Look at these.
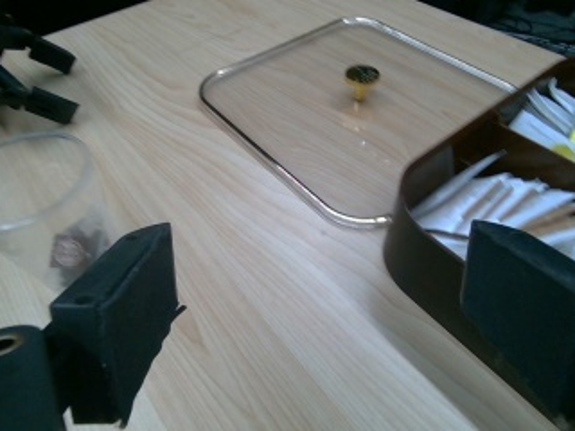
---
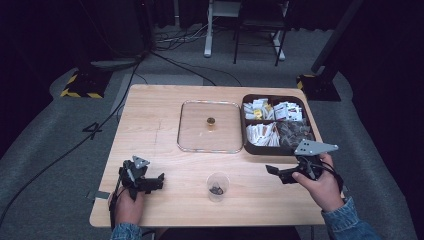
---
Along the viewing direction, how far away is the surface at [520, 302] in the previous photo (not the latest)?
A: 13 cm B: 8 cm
B

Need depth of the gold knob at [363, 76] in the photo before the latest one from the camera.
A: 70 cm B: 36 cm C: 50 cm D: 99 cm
B

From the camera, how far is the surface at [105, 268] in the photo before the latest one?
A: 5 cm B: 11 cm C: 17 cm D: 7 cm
D

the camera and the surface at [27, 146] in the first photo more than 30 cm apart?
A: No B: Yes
A

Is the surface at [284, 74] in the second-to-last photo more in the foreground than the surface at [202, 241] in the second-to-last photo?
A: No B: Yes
A

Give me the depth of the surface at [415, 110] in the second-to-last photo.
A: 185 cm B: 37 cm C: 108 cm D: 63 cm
B

